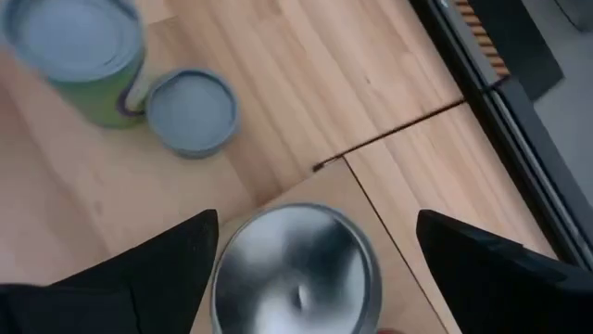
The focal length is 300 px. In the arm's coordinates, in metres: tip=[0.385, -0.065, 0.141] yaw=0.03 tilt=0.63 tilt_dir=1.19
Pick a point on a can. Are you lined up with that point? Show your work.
Can: at (75, 37)
Going straight down, the gripper lands at: (256, 228)
Gap right in the picture ~ -0.117 m
Gap up in the picture ~ 0.103 m
Picture right, in the arm's axes = (cos(yaw), sin(yaw)) = (cos(0.03), sin(0.03)) = (1.000, 0.030)
Picture up, in the arm's axes = (-sin(yaw), cos(yaw)) = (-0.030, 1.000)
Move = gap right * picture right + gap up * picture up = -0.117 * (1.000, 0.030) + 0.103 * (-0.030, 1.000) = (-0.120, 0.099) m
New position = tip + move = (0.385, -0.065) + (-0.120, 0.099) = (0.265, 0.034) m
Distance to move = sqrt((-0.120)**2 + 0.099**2) = 0.156 m
Lined up (within 0.02 m)? 0.156 >= 0.02, so no
